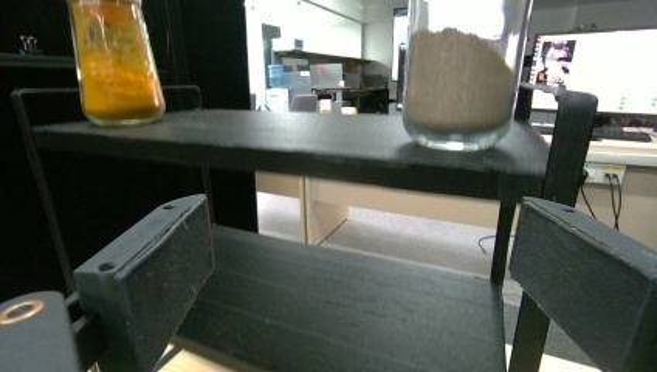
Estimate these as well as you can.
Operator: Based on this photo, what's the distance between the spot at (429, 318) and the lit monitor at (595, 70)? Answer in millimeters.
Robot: It's about 1622 millimeters.
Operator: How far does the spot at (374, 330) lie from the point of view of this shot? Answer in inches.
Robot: Approximately 10.6 inches.
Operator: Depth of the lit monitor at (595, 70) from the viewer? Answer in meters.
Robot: That's 1.390 meters.
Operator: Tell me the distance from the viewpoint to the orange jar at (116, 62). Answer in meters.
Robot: Looks like 0.250 meters.
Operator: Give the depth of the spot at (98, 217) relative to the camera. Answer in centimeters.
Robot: I'd estimate 111.8 centimeters.
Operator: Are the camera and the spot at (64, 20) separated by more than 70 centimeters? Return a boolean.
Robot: true
